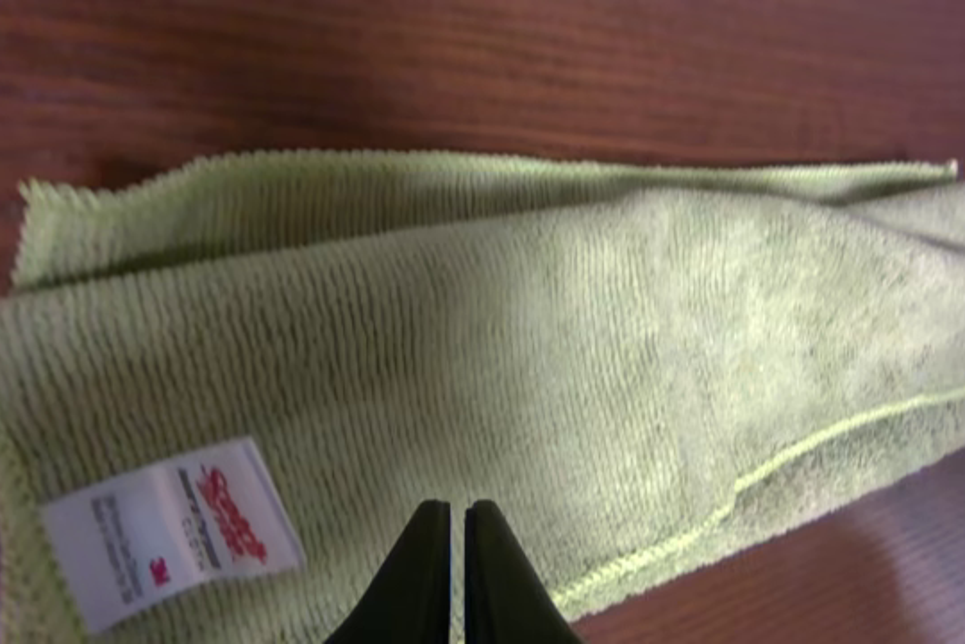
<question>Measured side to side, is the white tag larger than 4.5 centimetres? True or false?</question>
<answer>False.</answer>
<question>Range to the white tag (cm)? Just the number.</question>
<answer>9.2</answer>
